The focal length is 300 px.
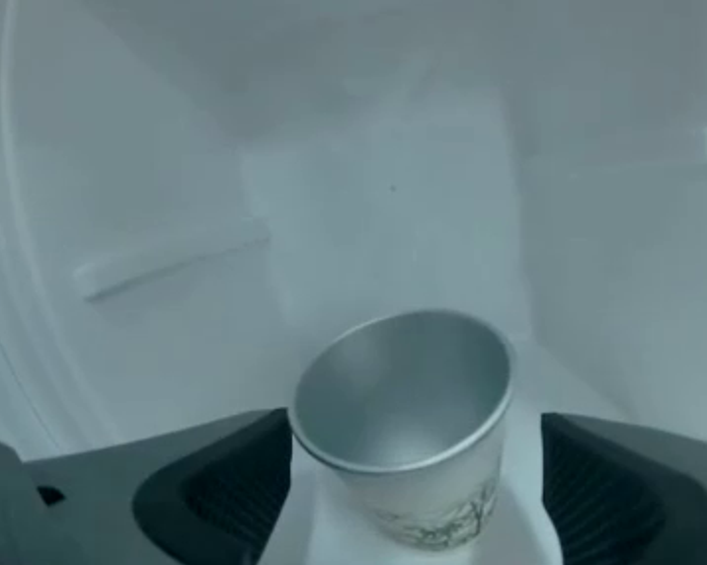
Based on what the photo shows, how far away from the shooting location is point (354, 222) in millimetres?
207

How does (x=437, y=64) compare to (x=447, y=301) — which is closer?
(x=437, y=64)

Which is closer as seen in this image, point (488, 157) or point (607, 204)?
point (607, 204)

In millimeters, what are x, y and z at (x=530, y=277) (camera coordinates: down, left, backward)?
(-3, -125, -187)

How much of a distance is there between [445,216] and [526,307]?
0.093 meters

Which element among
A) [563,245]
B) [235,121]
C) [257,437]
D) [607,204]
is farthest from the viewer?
[235,121]

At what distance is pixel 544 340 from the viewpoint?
188 mm

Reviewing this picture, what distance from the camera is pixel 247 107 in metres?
0.193

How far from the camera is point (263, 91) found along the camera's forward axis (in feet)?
0.615

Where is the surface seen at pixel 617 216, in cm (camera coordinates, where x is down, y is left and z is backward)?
(-3.1, -12.1, -10.3)

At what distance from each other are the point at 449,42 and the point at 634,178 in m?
0.140

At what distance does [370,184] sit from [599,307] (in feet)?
0.530

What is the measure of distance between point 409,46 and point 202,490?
0.748ft

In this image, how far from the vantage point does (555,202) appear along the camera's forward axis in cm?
14.6

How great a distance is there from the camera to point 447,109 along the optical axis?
167 millimetres

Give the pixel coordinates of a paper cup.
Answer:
[407,439]

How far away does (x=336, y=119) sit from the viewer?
187 mm

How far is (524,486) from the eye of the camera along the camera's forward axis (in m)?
0.107
